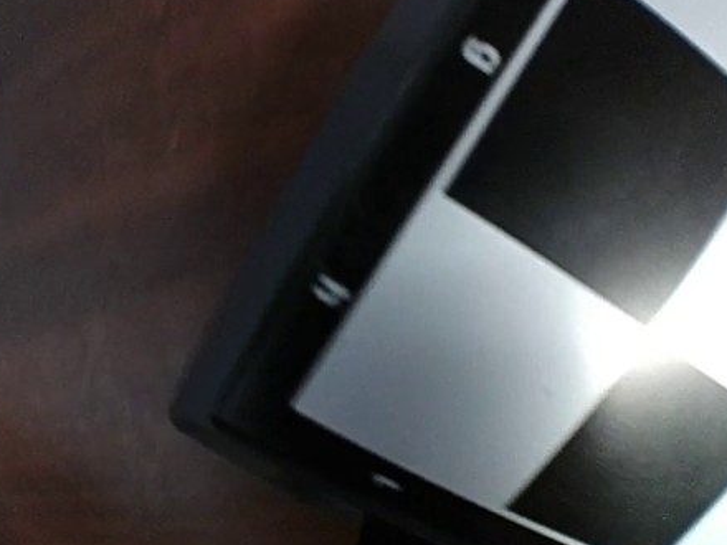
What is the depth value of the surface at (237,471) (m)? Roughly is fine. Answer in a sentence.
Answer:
Seen from the camera, the surface at (237,471) lies at a depth of 0.09 m.
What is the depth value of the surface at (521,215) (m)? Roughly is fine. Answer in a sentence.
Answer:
Seen from the camera, the surface at (521,215) lies at a depth of 0.07 m.
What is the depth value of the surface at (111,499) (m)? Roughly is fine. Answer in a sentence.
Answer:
Seen from the camera, the surface at (111,499) lies at a depth of 0.10 m.
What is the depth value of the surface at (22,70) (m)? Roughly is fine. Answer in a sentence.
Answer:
Seen from the camera, the surface at (22,70) lies at a depth of 0.08 m.
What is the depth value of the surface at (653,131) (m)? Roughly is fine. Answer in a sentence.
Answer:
Seen from the camera, the surface at (653,131) lies at a depth of 0.06 m.
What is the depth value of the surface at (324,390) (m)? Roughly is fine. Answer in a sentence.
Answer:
Seen from the camera, the surface at (324,390) lies at a depth of 0.08 m.
